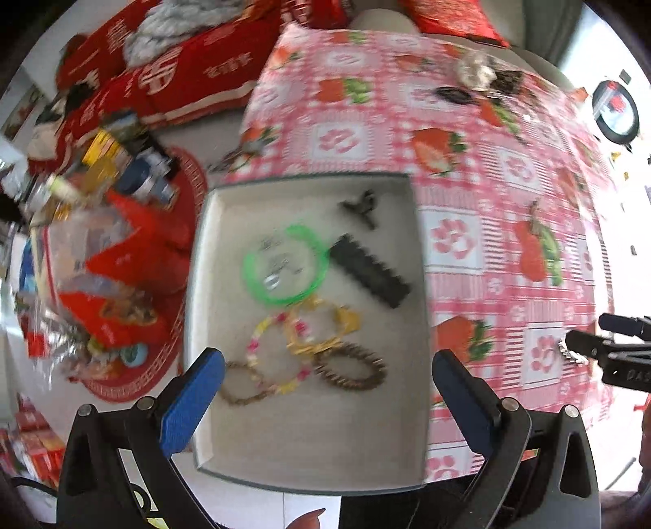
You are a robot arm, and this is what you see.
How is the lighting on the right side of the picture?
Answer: Very bright and washed out
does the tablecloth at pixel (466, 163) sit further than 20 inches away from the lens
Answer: Nope
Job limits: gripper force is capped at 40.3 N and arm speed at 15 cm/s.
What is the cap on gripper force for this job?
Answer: The gripper force is capped at 40.3 N.
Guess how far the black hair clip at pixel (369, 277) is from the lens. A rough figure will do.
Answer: Close to 9 inches.
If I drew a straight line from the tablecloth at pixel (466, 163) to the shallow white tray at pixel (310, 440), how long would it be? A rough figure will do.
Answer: About 14 inches, straight-line.
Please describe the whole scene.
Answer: A shallow pale tray holding bracelets, a green ring and dark hair accessories sits partly on a pink and white checked tablecloth with strawberry designs. To the left is a cluttered pile of packets and plastic bags on something round and red, with red cushions behind it. Black gripper parts reach in from the bottom and right edges.
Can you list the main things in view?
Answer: A tray of bracelets and hair accessories, a patterned tablecloth, red cushions, a pile of packets and bags, and black gripper parts.
